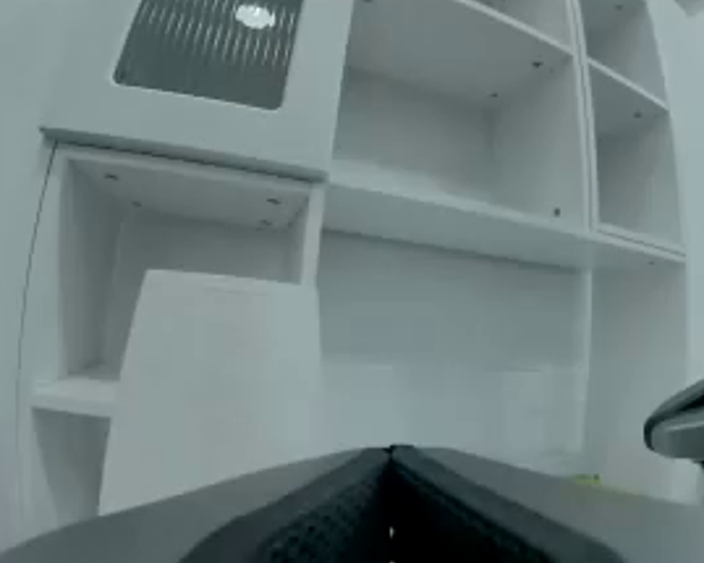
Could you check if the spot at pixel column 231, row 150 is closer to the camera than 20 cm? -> no
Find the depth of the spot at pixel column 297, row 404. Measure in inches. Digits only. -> 8.3
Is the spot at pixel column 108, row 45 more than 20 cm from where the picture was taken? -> yes
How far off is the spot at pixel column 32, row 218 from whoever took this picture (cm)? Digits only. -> 32.5
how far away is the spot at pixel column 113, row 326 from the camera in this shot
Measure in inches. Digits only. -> 21.3
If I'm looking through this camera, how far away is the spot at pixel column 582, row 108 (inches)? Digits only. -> 21.4
